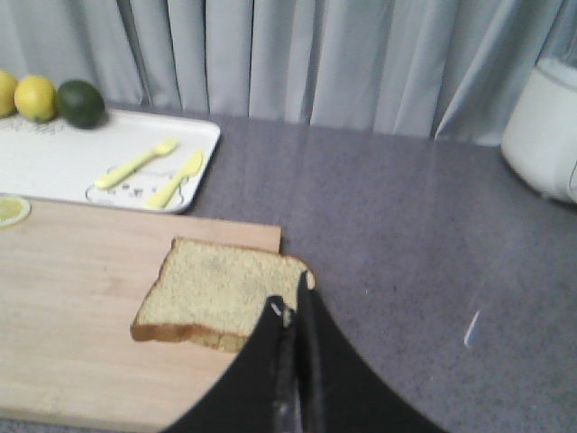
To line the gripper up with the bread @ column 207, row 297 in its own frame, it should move 7 centimeters left and 13 centimeters down.
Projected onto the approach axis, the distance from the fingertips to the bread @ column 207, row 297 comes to 23 centimeters.
